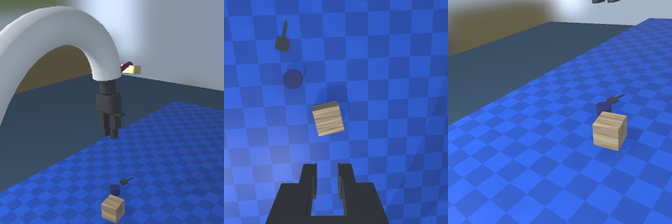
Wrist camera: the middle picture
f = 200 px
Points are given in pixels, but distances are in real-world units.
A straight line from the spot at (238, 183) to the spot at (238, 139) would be 10.6 centimetres long.
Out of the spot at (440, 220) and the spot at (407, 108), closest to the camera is the spot at (407, 108).
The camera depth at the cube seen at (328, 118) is 37.6 centimetres.
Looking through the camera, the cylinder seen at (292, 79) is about 38.0 centimetres away.
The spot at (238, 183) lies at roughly 44.8 centimetres from the camera.
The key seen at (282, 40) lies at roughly 38.2 centimetres from the camera.
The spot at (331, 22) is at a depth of 38.5 centimetres.
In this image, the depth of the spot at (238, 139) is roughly 42.4 centimetres.
